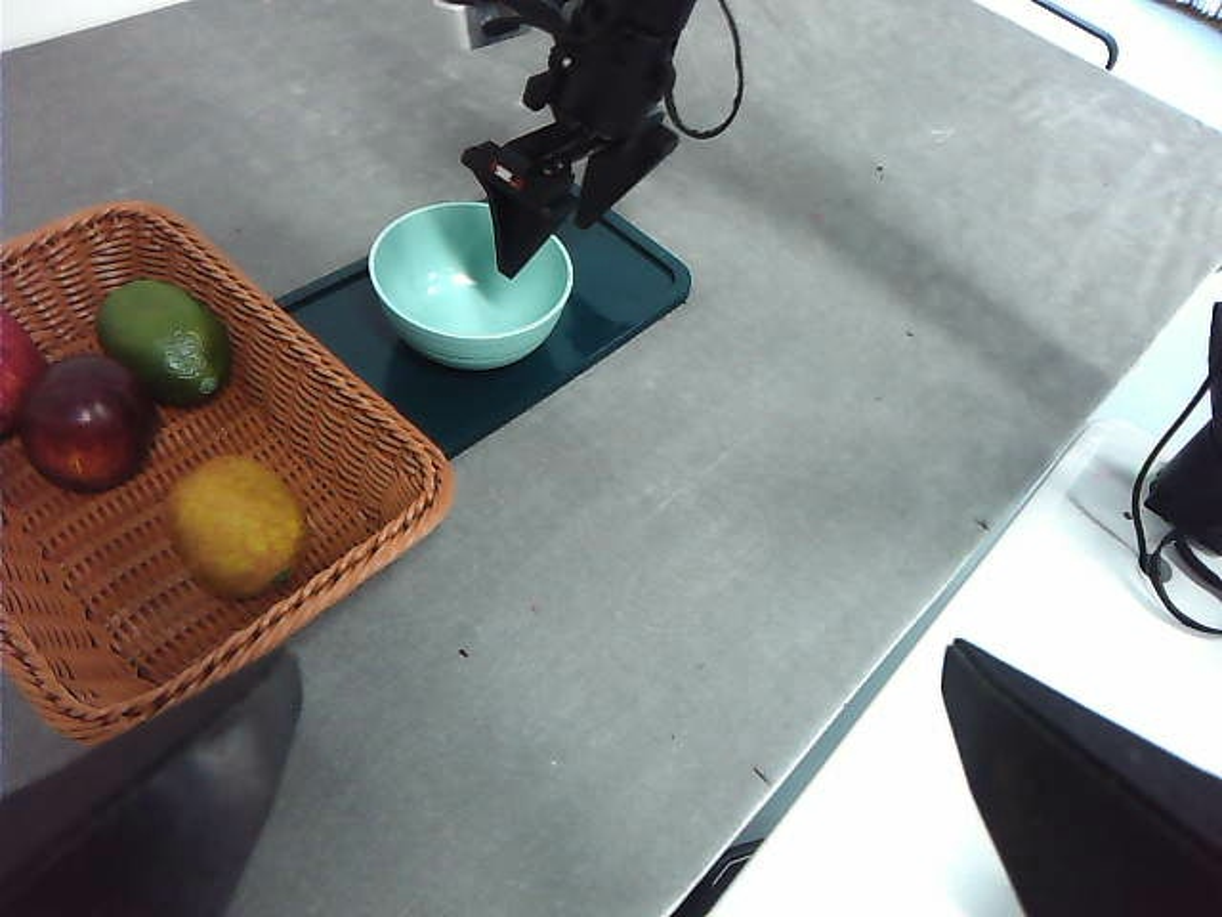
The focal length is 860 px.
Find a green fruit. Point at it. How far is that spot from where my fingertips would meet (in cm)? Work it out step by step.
Where the fingertips would meet: at (632, 667), depth ≈ 12.3 cm
Green fruit: at (167, 341), depth ≈ 45.2 cm
Forward = object depth − fingertip depth = 45.2 − 12.3 = 32.9 cm
Right of the fingertips ≈ -23.9 cm
Down from the fingertips ≈ -9.1 cm
Straight-line distance = √(forward² + right² + down²) = √(32.9² + (-23.9)² + (-9.1)²) = 41.7 cm
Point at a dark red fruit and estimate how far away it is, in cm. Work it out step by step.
Pixel: (88, 419)
Edge pixels: (48, 365), (123, 483)
Size in the image = √((123 − 48)² + (483 − 365)²) = 140 px
Physical size ≈ 6.6 cm
Depth = focal length × physical size / size in the image = 860 × 6.6 / 140 = 40.5 cm
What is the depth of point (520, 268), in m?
0.54
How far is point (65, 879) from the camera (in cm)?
7.8
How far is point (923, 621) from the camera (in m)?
0.49
